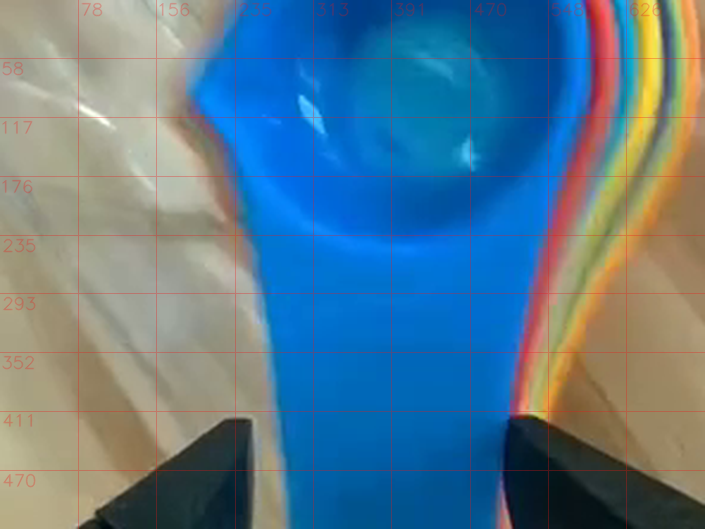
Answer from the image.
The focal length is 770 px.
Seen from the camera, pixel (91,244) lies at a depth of 20.8cm.
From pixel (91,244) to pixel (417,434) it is 12.7cm.
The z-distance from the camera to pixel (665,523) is 7.3cm.
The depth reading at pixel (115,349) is 20.6cm.
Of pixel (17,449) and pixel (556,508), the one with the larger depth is pixel (17,449).
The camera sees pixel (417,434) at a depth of 11.4cm.
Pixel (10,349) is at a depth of 21.5cm.
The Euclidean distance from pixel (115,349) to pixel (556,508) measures 14.8cm.
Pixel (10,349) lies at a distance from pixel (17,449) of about 2.9cm.
